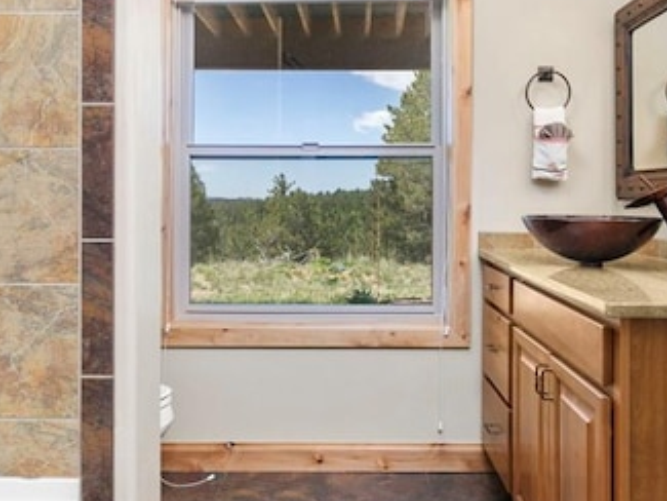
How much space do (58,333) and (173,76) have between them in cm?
173

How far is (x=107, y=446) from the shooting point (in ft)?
4.10

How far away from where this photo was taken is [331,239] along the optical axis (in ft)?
8.99

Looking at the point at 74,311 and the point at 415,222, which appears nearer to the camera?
the point at 74,311

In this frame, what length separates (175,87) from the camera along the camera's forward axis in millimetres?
2685

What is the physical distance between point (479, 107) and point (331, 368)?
128 centimetres

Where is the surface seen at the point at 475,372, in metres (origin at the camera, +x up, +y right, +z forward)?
(-0.51, 0.61, 2.63)

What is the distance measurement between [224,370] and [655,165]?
1.90 metres

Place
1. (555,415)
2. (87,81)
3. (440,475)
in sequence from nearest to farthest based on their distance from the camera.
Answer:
(87,81) → (555,415) → (440,475)

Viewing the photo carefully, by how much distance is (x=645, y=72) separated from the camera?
225 cm

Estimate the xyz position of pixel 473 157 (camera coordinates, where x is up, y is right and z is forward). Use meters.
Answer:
(0.40, 0.60, 2.57)

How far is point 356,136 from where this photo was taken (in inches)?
106

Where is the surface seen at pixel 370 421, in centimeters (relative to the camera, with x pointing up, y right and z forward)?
(-72, 16, 265)

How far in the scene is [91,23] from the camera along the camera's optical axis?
1.16m

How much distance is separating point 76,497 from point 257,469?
1439 mm

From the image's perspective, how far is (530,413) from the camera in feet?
6.22

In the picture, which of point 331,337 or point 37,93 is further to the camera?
point 331,337

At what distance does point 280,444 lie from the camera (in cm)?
266

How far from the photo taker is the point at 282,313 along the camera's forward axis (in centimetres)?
276

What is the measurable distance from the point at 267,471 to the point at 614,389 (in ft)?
5.50

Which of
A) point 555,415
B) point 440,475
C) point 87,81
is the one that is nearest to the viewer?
point 87,81

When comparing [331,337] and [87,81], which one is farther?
[331,337]

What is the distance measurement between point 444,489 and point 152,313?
5.18ft
